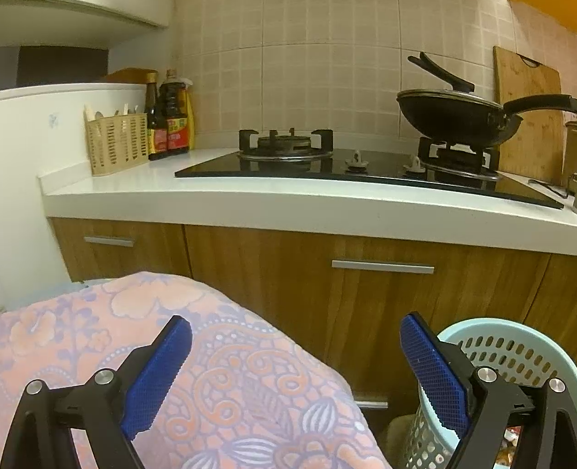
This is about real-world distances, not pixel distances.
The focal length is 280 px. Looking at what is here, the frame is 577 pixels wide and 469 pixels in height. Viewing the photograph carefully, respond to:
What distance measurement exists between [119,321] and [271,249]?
0.743 feet

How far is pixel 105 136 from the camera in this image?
0.550 metres

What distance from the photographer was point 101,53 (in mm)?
811

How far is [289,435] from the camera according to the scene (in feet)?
0.549

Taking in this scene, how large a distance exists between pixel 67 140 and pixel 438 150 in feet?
2.945

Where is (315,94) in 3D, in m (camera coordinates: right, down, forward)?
(0.085, -0.448, 0.818)

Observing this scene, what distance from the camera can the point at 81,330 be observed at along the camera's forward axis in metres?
0.247

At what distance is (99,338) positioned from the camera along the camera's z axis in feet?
0.795

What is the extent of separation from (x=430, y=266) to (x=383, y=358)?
7.77 inches

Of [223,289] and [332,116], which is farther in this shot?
[332,116]

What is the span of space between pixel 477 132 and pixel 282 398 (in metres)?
0.564

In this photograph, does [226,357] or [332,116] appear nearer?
[226,357]

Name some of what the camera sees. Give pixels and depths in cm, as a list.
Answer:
- floral cloth [224, 396]: 19.8 cm

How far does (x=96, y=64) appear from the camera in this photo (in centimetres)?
80.7

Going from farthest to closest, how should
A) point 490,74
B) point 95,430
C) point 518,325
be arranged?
point 490,74 → point 518,325 → point 95,430

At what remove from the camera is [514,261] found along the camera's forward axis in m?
0.323

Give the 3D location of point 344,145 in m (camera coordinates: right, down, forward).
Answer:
(0.178, -0.287, 0.863)

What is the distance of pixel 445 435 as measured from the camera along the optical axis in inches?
7.42
